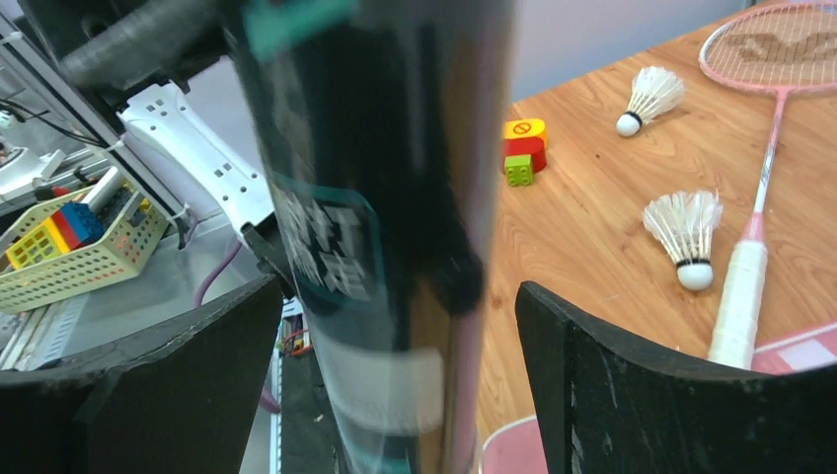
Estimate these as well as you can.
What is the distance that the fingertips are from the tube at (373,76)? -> 3.5 inches
